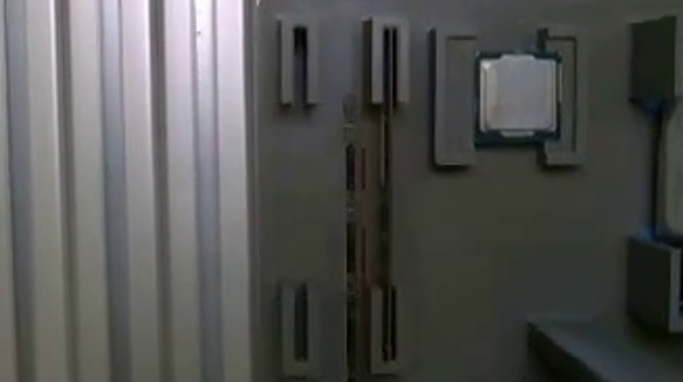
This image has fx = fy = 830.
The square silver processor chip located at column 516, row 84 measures 3.3 cm across.
